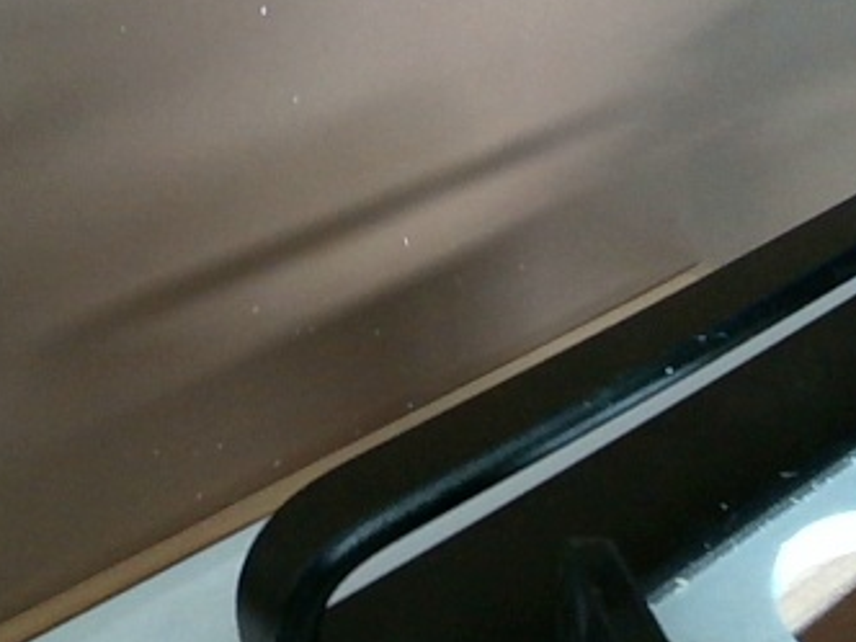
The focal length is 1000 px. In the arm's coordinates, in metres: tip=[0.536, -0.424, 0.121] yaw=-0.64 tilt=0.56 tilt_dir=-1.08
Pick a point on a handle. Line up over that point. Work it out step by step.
Handle: pixel (602, 403)
Where the gripper would land: (262, 559)
Gap right in the picture ≈ 0.053 m
Gap up in the picture ≈ 0.023 m
Picture right, in the arm's axes = (cos(yaw), sin(yaw)) = (cos(-0.64), sin(-0.64)) = (0.802, -0.597)
Picture up, in the arm's axes = (-sin(yaw), cos(yaw)) = (0.597, 0.802)
Move = gap right · picture right + gap up · picture up = 0.053 · (0.802, -0.597) + 0.023 · (0.597, 0.802) = (0.056, -0.013) m
New position = tip + move = (0.536, -0.424) + (0.056, -0.013) = (0.592, -0.437) m
Distance to move = √(0.056² + (-0.013)²) = 0.057 m
Lined up before the move (within 0.02 m)? 0.057 ≥ 0.02, so no
